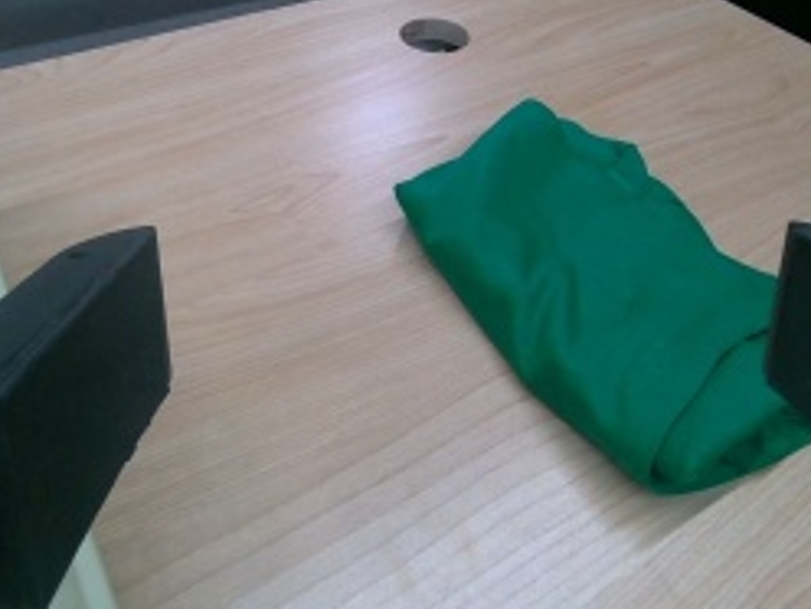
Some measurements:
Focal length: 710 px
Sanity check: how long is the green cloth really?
Looks like 18.4 centimetres.
